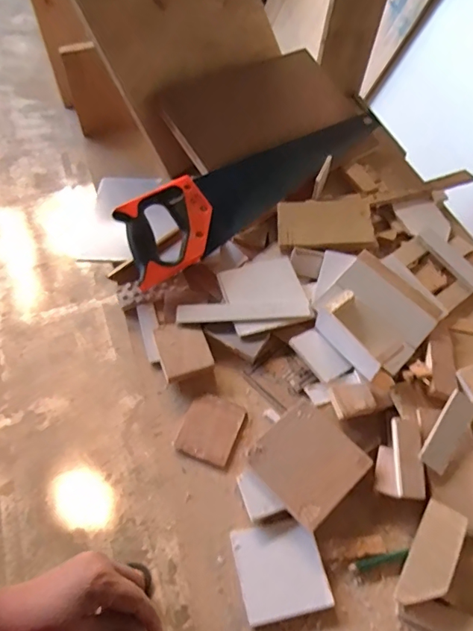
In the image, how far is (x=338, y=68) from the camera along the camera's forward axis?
875 mm

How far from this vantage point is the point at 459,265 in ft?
2.21

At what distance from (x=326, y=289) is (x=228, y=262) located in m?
0.15

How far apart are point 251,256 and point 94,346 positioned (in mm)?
1125

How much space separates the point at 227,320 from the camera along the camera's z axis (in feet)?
1.98

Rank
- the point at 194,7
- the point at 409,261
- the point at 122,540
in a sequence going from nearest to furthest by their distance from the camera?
the point at 409,261 → the point at 194,7 → the point at 122,540

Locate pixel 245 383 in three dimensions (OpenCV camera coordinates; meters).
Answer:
(0.012, 0.085, 0.575)

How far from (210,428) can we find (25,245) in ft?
5.57

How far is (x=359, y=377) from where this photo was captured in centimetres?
56.7

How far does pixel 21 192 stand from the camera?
6.995ft

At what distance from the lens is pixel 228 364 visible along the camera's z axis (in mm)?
586

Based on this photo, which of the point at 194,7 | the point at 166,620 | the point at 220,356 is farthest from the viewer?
the point at 166,620

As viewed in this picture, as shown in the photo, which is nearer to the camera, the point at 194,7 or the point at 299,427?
the point at 299,427

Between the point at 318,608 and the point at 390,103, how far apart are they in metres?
1.27

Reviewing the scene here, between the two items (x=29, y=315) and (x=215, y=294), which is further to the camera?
(x=29, y=315)

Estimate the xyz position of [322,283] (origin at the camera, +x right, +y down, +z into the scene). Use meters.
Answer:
(0.114, -0.043, 0.614)

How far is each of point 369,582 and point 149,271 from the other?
0.43 metres

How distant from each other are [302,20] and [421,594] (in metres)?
1.81

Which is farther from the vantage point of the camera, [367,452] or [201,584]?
[367,452]

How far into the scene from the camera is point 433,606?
1.453 ft

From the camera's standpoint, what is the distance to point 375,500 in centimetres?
49.4

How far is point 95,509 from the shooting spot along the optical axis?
1306mm

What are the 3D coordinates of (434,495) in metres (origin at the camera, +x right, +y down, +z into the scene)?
(0.211, 0.192, 0.494)
